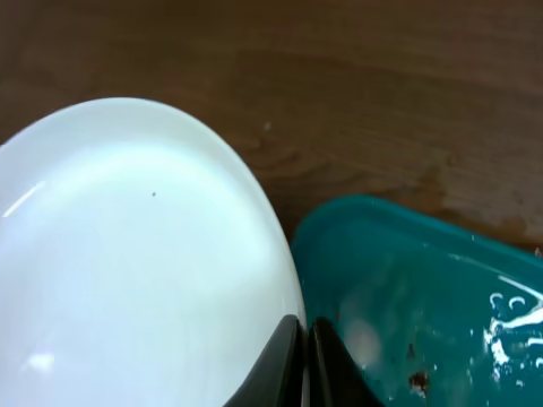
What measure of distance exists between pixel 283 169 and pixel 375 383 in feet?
0.571

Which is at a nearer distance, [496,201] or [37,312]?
[37,312]

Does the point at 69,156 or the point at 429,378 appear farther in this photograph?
the point at 429,378

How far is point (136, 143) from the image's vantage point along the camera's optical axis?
5.54 inches

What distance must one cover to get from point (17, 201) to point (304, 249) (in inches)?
6.81

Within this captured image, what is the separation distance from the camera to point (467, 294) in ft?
0.713

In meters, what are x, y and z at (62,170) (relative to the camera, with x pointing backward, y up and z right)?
(-0.152, 0.013, -0.082)

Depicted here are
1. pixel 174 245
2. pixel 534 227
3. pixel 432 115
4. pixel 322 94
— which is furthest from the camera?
pixel 322 94

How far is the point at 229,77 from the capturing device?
36.8 cm

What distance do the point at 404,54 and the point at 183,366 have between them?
0.275 meters

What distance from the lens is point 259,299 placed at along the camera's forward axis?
0.390 ft

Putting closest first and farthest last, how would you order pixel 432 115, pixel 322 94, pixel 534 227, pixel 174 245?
pixel 174 245 → pixel 534 227 → pixel 432 115 → pixel 322 94

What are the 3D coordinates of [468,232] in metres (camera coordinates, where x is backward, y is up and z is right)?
(-0.217, -0.018, 0.123)

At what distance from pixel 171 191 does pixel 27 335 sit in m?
0.083

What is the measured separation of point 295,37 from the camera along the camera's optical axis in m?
0.344

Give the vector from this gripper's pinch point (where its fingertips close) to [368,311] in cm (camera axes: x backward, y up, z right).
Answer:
(-14.7, -3.8, 5.7)

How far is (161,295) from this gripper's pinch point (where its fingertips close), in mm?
67

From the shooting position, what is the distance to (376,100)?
0.288m

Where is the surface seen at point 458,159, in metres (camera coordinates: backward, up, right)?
(-0.246, 0.031, 0.132)

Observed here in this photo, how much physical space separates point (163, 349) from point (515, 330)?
193 mm

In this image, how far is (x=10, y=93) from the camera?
0.546 meters

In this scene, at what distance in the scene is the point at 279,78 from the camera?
0.339m

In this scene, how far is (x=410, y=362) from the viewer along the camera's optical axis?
0.727ft

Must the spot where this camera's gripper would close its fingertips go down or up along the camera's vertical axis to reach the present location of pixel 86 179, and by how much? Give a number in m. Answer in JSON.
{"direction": "up", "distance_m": 0.044}

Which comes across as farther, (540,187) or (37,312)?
(540,187)

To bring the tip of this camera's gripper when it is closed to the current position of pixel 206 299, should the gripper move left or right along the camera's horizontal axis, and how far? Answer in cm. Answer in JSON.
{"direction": "left", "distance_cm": 3.1}

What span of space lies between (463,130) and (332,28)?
155 mm
